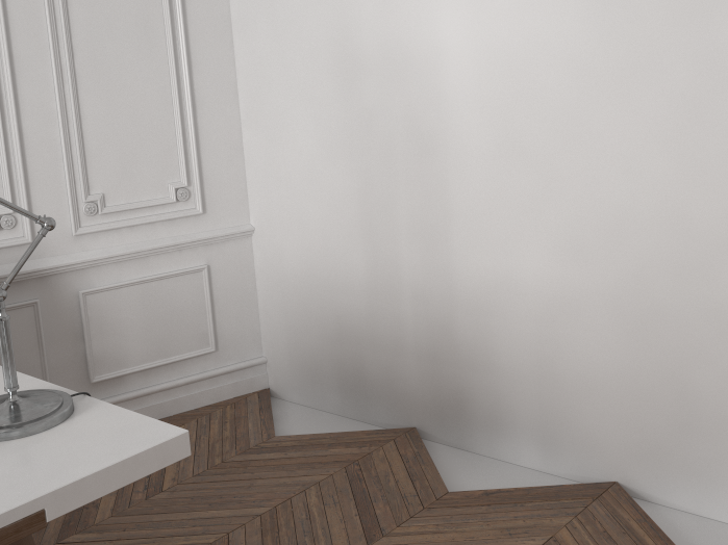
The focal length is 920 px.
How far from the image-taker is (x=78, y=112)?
3.77m

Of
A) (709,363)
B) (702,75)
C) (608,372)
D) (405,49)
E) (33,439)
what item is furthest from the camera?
(405,49)

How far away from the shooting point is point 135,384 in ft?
13.5

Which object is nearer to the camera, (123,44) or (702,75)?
(702,75)

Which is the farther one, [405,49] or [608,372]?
[405,49]

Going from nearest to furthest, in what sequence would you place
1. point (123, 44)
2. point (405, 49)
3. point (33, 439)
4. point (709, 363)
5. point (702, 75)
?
point (33, 439), point (702, 75), point (709, 363), point (405, 49), point (123, 44)

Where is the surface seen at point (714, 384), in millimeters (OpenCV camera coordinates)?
(1112, 350, 3000)

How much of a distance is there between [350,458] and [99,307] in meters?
1.26

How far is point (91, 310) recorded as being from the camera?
3.94m

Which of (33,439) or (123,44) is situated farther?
(123,44)

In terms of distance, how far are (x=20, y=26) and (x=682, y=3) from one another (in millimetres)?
2502

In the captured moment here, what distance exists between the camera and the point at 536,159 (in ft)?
10.6

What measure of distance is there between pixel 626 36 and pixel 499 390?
1.41m

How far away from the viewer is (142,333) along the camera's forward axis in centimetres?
409

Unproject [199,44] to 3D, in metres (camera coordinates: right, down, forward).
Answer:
(-0.74, -1.02, 4.02)

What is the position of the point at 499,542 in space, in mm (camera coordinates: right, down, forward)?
(422, 840, 2995)

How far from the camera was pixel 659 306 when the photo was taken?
3.06m

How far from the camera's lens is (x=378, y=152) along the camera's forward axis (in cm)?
369

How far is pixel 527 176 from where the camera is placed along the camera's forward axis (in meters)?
3.26

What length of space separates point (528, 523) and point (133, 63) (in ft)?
7.92

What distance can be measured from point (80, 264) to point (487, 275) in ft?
5.59

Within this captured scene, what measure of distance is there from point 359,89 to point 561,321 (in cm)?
122

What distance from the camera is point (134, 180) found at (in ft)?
13.0
